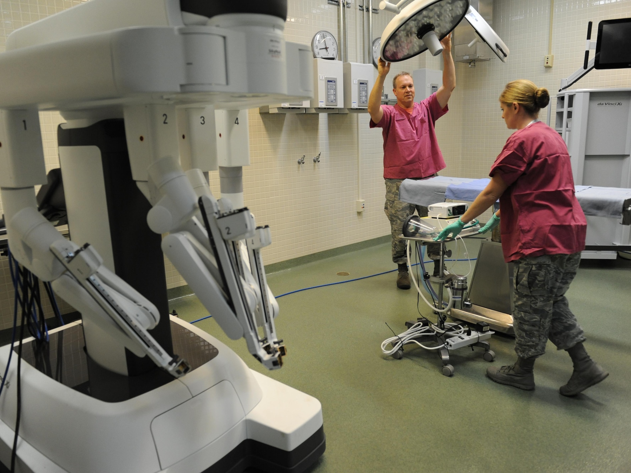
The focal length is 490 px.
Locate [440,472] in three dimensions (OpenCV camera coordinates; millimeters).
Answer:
(484, 916, 1910)

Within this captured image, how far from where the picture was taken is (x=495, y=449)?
6.69 feet

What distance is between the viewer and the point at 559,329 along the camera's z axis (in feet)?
7.90

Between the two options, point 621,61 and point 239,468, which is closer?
point 239,468

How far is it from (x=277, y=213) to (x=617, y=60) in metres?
3.27

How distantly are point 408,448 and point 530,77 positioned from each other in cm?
502

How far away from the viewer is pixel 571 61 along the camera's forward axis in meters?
5.35

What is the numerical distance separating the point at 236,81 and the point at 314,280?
3.20 metres

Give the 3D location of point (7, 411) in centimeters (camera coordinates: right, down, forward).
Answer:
(-119, 67, 187)

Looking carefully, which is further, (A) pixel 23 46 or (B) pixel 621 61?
(B) pixel 621 61

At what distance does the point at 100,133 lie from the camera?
1640mm

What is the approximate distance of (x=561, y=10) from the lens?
5.35 meters

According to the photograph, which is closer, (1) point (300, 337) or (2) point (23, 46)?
(2) point (23, 46)

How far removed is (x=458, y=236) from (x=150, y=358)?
5.70ft

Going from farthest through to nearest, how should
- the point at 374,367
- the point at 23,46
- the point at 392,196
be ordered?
the point at 392,196, the point at 374,367, the point at 23,46

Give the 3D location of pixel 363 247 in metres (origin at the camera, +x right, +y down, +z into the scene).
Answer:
(0.54, 0.12, 5.53)

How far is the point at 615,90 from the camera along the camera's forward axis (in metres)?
4.44

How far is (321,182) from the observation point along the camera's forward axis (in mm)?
4958

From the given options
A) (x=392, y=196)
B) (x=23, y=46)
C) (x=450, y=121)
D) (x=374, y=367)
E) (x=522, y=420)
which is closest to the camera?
(x=23, y=46)

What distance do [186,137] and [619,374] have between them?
2504 mm

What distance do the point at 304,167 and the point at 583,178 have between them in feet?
8.87

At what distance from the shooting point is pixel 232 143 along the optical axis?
187 centimetres

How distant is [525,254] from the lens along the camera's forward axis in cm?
231
